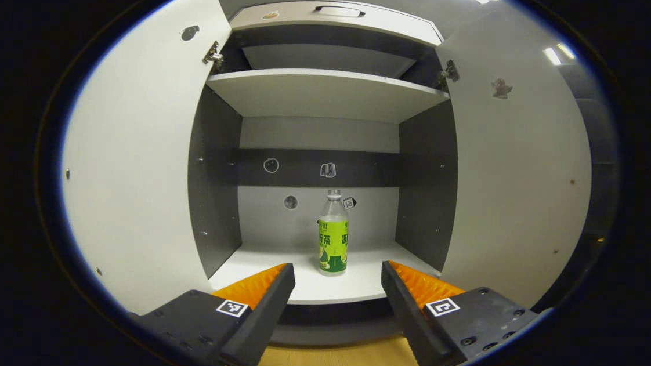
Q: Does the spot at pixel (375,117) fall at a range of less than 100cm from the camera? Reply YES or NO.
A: YES
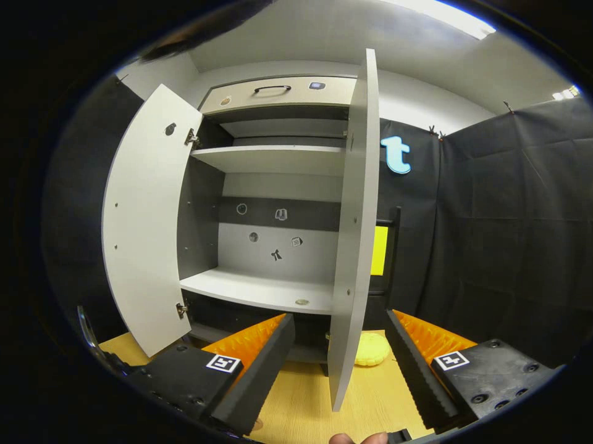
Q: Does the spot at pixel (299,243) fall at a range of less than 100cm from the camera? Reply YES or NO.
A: YES
